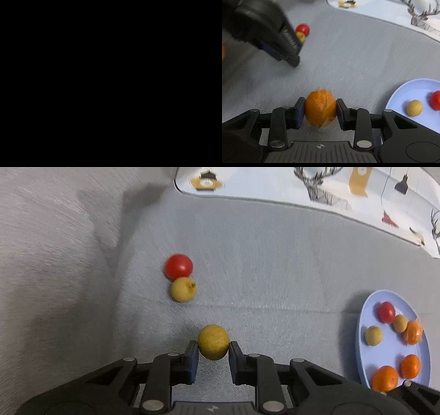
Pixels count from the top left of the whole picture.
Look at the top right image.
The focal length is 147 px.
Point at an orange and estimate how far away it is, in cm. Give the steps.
Pixel: (320, 108)
Edges: (320, 89), (320, 128)
Apparent size = 128 - 89 = 39 px
Actual size ≈ 3.5 cm
Distance from the camera = focal length · actual size / apparent size = 147 · 3.5 / 39 = 13.2 cm
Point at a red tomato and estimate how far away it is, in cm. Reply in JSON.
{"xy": [438, 99], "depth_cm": 18.4}
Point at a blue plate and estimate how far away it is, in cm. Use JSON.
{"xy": [399, 92], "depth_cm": 20.1}
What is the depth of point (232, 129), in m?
0.063
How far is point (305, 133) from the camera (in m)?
0.183
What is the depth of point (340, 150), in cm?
5.5
